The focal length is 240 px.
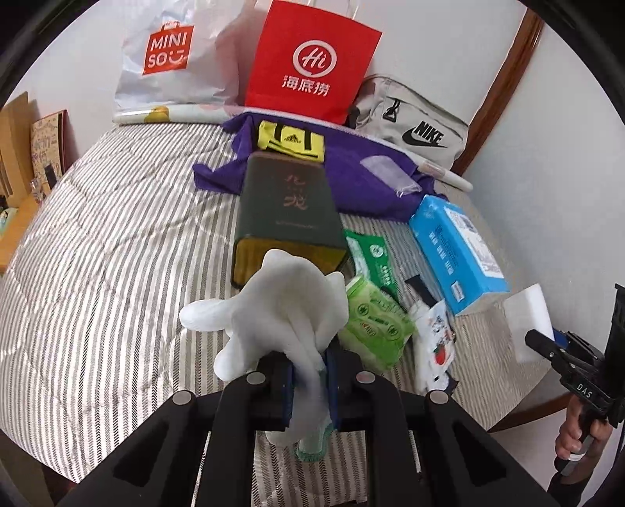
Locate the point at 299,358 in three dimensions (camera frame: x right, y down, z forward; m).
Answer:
(-0.004, 0.037, 0.097)

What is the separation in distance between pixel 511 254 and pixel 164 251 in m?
0.827

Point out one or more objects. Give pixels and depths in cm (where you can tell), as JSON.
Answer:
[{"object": "glove", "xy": [281, 312], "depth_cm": 10.3}, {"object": "bed", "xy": [97, 250]}]

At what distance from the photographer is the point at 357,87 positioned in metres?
0.392

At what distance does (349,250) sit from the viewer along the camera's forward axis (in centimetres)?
16.7

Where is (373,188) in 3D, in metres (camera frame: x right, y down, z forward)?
(0.101, -0.129, 0.350)

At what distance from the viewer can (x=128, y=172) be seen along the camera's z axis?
0.229 metres

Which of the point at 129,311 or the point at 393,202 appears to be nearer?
the point at 129,311

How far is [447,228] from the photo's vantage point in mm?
255

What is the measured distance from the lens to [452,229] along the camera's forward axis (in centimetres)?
25.4

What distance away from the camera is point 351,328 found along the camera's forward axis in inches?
6.84

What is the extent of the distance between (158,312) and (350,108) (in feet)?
1.836

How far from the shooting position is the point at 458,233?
9.94 inches

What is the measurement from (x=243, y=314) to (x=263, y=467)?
0.369ft

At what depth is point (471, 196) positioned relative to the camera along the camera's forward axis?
670 millimetres

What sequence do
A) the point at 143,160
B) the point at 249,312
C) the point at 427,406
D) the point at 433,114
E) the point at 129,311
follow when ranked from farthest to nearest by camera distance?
1. the point at 433,114
2. the point at 143,160
3. the point at 129,311
4. the point at 249,312
5. the point at 427,406

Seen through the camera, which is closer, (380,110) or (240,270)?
(240,270)

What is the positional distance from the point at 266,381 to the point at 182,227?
188 millimetres
